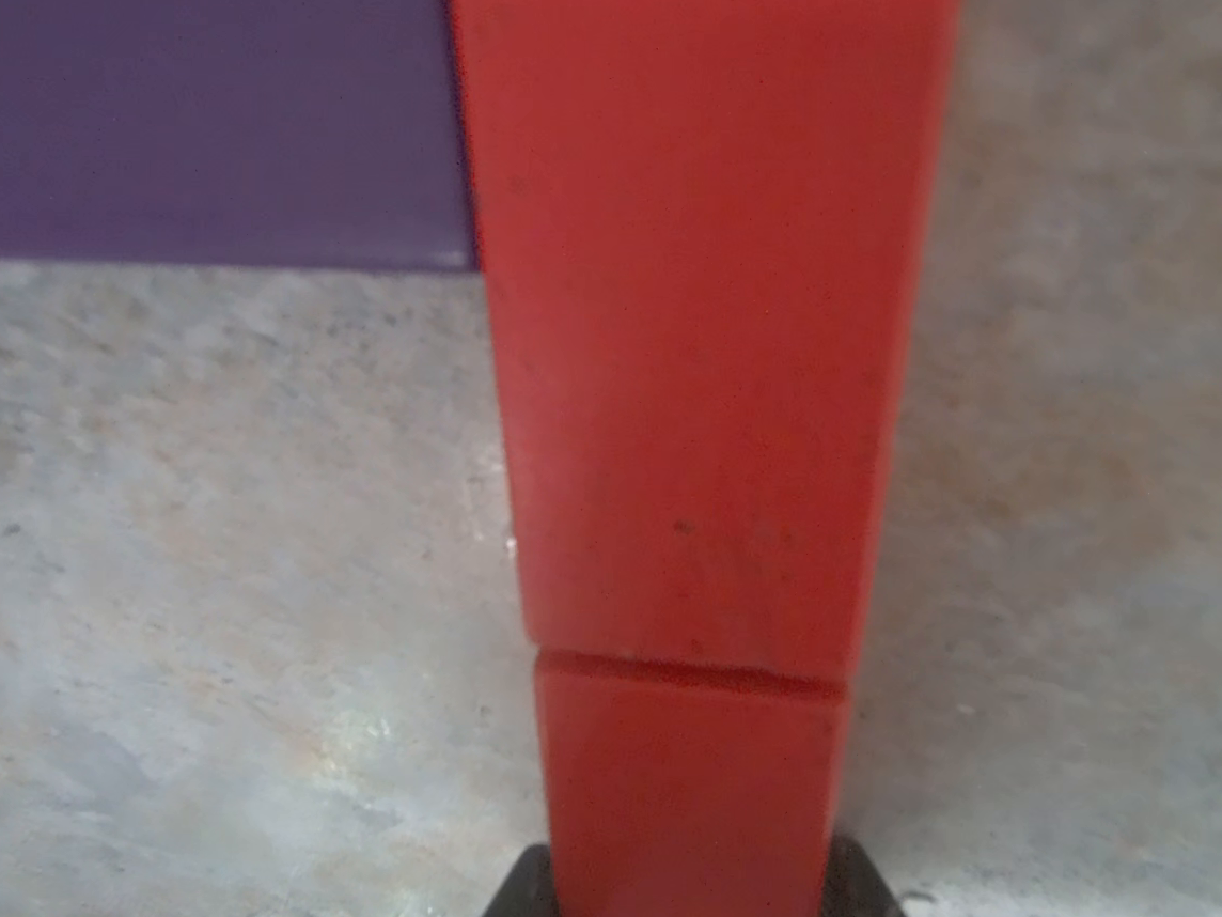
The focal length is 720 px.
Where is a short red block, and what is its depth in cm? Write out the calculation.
Location: (685, 785)
Opposite edges: (554, 848), (819, 888)
Size in the image = √((819 - 554)² + (888 - 848)²) = 268 px
Physical size ≈ 2.9 cm
Distance from the camera = focal length × physical size / size in the image = 720 × 2.9 / 268 = 7.8 cm
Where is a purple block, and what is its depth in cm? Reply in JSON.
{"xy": [73, 5], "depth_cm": 4.7}
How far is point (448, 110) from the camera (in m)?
0.049
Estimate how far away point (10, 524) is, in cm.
8.8
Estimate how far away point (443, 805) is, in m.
0.103
